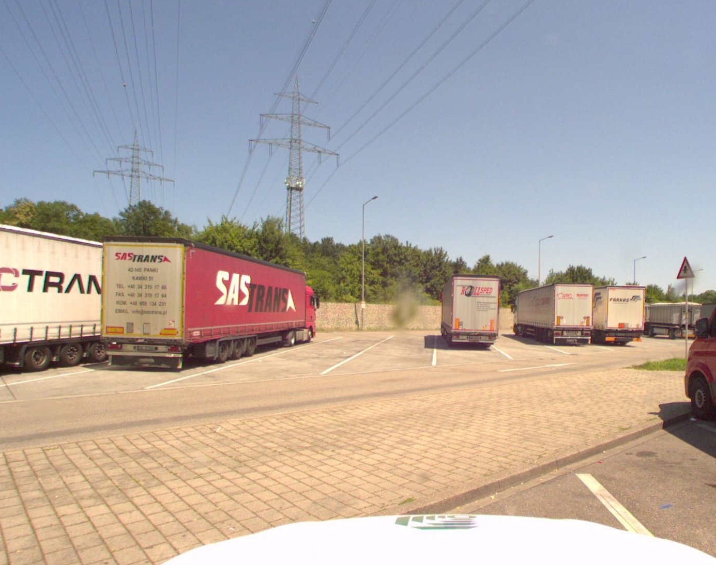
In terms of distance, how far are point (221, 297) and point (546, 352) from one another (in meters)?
16.2

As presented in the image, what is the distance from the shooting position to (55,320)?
1655cm

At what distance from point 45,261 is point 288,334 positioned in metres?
12.1

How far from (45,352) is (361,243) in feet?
141

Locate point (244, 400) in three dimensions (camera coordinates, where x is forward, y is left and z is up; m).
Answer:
(10.40, 2.22, -2.37)

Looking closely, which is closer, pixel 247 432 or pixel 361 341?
pixel 247 432

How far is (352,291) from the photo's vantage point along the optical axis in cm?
5232

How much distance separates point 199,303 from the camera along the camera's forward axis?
645 inches

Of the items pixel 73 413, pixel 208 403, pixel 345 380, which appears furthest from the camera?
pixel 345 380

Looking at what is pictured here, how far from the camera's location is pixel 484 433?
6120mm

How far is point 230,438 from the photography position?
20.8 ft

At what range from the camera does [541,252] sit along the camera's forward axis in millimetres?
66458

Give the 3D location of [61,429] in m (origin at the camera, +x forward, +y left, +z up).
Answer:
(7.62, 4.12, -2.09)

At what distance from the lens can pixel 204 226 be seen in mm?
45388

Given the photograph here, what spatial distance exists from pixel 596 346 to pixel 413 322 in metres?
25.0

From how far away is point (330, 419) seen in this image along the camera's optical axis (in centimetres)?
728

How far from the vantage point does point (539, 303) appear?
35.0 m

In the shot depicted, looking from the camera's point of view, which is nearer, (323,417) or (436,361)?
(323,417)

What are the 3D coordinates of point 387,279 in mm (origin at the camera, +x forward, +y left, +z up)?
(55974, -3579, 220)

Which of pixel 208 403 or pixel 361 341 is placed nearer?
pixel 208 403

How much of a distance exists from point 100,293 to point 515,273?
194 feet

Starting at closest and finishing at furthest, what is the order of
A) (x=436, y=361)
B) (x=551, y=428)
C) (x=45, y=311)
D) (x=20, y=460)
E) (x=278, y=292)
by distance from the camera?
(x=20, y=460) → (x=551, y=428) → (x=45, y=311) → (x=436, y=361) → (x=278, y=292)

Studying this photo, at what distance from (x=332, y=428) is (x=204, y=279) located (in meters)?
11.7
